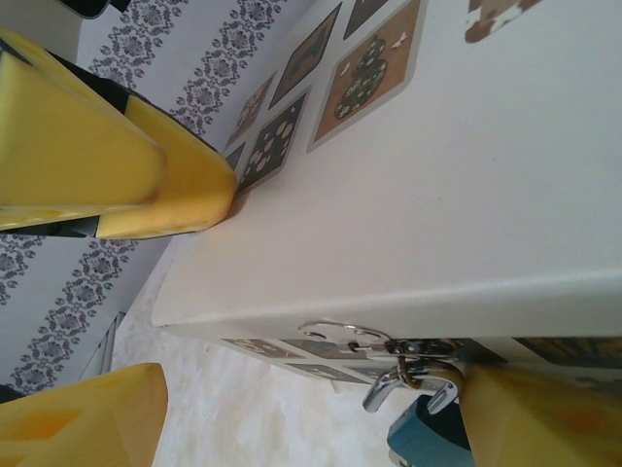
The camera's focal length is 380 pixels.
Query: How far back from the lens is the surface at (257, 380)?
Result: 232 millimeters
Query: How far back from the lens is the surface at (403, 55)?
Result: 87 millimeters
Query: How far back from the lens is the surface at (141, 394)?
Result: 81 millimeters
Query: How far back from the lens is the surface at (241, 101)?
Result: 705 millimeters
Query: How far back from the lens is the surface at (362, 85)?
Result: 98 millimeters
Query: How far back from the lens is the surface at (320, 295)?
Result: 69 millimeters
